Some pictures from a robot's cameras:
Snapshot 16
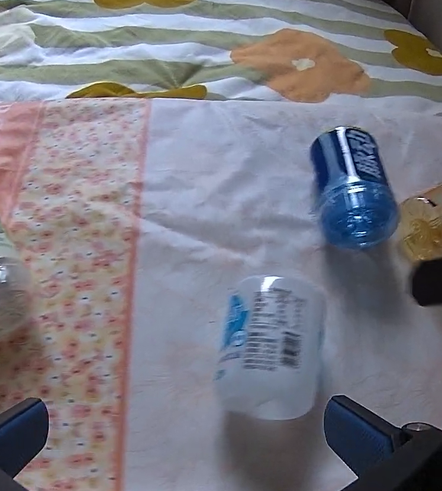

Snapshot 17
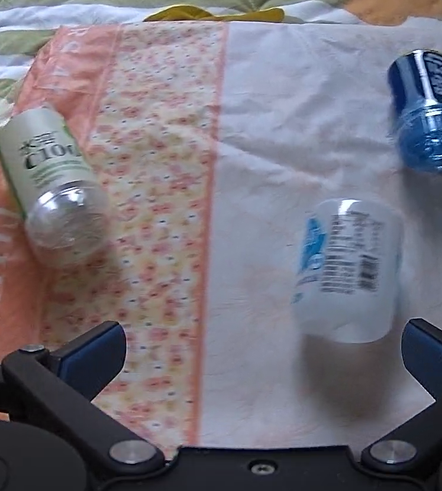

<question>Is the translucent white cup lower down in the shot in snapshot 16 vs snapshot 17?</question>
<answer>Yes</answer>
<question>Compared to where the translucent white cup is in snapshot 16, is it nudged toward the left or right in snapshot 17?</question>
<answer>Right</answer>
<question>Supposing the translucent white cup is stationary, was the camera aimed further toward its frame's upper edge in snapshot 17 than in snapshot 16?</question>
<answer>No</answer>
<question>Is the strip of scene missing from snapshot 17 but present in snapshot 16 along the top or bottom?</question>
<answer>Top</answer>
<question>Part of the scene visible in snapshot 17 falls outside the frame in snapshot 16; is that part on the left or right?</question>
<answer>Left</answer>
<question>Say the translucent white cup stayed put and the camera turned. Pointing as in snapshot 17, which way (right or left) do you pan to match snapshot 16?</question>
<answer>Right</answer>
